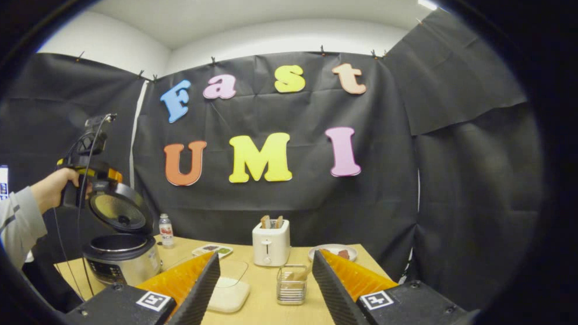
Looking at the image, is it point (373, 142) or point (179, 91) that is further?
point (179, 91)

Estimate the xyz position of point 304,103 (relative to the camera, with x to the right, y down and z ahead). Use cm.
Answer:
(10.5, -42.1, 112.2)

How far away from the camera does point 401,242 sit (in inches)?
33.65

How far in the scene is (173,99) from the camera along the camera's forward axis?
1164 millimetres

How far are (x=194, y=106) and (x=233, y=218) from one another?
895 millimetres

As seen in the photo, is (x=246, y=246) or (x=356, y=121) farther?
(x=356, y=121)

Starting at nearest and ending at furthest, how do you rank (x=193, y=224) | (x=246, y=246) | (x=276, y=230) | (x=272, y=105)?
1. (x=276, y=230)
2. (x=246, y=246)
3. (x=193, y=224)
4. (x=272, y=105)

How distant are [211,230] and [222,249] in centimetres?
25.3

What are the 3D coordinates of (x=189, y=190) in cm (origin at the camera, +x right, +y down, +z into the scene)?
(-59.7, 18.6, 100.2)

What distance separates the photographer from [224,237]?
36.73 inches

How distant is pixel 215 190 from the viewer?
0.999 m

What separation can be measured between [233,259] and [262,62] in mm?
1428

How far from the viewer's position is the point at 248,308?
0.324 metres

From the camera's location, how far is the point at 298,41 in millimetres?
1359

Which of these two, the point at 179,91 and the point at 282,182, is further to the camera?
the point at 179,91

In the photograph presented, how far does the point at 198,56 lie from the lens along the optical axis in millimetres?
1401

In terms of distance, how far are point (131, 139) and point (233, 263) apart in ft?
3.926

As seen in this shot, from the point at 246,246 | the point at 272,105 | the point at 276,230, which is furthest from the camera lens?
the point at 272,105

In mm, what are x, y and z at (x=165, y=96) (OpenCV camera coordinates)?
(-952, -635, 1177)

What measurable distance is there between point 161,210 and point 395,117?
1.647 metres

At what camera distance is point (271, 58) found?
48.14 inches

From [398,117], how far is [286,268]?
1112mm

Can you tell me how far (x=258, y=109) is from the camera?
1.121 metres
